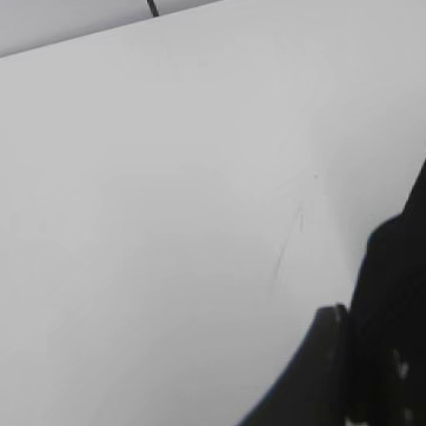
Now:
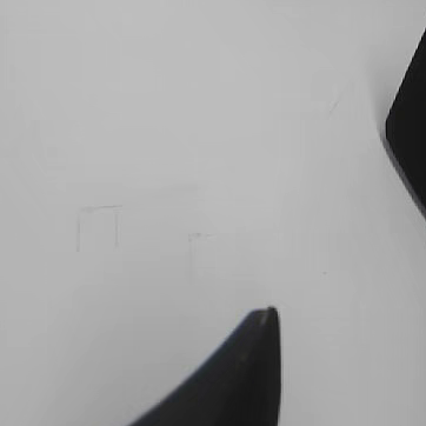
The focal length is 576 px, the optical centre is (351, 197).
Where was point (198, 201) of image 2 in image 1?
out of view
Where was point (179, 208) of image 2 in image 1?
out of view
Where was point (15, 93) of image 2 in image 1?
out of view
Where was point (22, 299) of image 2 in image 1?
out of view
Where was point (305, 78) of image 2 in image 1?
[112, 219]
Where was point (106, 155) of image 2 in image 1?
out of view
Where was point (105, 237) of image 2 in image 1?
out of view
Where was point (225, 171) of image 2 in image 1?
out of view
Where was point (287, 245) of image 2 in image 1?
out of view
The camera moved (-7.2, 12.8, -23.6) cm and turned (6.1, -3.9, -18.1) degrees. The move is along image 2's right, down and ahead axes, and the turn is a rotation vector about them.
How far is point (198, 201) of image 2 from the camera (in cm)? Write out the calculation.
Same point in image 1: out of view, so can't triangulate
Estimated depth ≈ 45.9 cm
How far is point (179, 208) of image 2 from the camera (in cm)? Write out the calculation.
Same point in image 1: out of view, so can't triangulate
Estimated depth ≈ 45.2 cm
